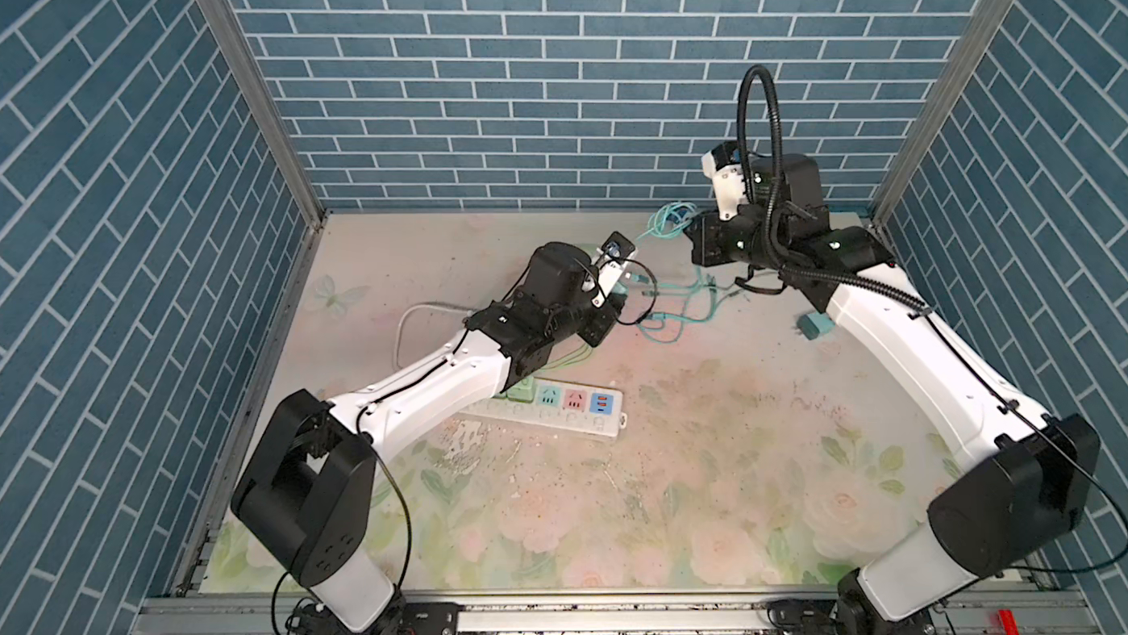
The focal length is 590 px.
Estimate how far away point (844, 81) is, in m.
1.049
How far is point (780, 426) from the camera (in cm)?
94.6
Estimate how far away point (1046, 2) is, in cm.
84.2
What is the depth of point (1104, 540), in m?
0.750
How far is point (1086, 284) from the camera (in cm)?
77.0
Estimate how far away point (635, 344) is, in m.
1.033
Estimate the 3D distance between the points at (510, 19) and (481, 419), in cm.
64.1
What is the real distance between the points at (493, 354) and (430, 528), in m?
0.400
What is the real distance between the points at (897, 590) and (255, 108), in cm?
117.1
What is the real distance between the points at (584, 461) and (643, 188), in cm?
58.5
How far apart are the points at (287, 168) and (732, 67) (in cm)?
86.5
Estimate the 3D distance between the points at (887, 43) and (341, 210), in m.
1.099
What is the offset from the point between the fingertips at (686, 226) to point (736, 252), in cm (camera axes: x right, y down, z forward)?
3.6, 3.8, -12.1
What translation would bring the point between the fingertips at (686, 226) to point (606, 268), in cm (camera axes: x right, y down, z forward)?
-11.5, 5.7, -8.3
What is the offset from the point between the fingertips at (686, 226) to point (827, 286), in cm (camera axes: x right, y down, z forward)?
8.5, 7.3, -25.8
